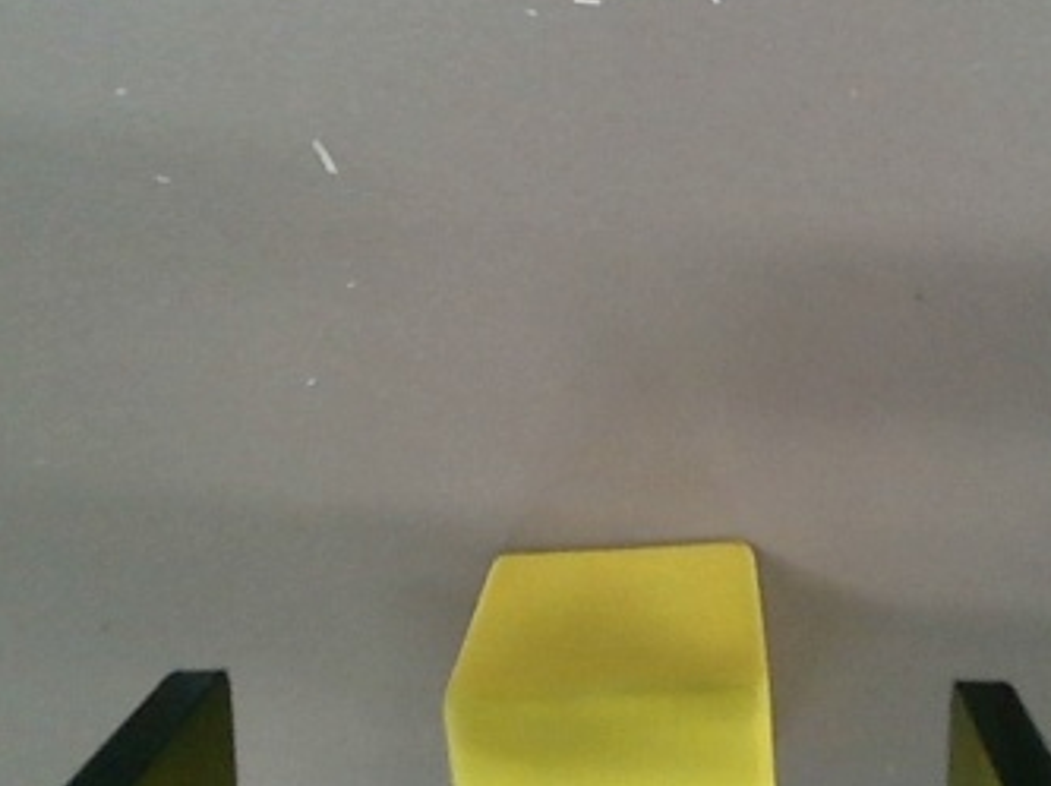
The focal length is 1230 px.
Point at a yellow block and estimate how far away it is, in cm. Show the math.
Location: (607, 711)
Edge pixels: (452, 766), (770, 745)
Size in pixels = √((770 - 452)² + (766 - 745)²) = 319 px
True size ≈ 4.9 cm
Distance = focal length × true size / size in pixels = 1230 × 4.9 / 319 = 18.9 cm
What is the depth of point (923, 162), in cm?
20.8
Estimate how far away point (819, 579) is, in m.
0.227
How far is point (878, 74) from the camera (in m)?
0.205
